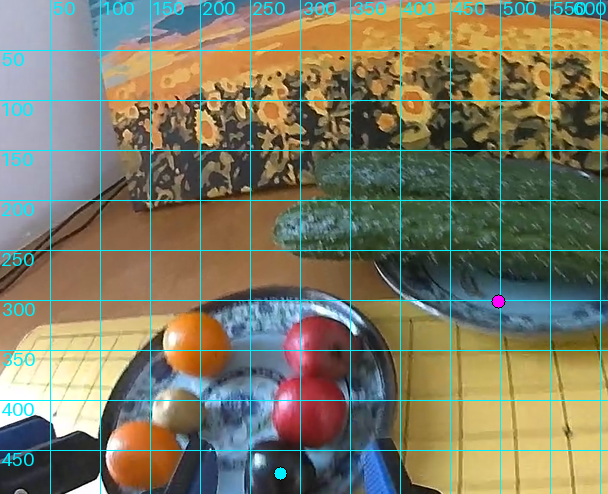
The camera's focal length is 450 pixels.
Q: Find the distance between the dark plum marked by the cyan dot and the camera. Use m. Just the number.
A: 0.144
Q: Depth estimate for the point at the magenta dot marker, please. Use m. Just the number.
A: 0.207
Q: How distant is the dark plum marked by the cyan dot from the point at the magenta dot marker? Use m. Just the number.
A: 0.134
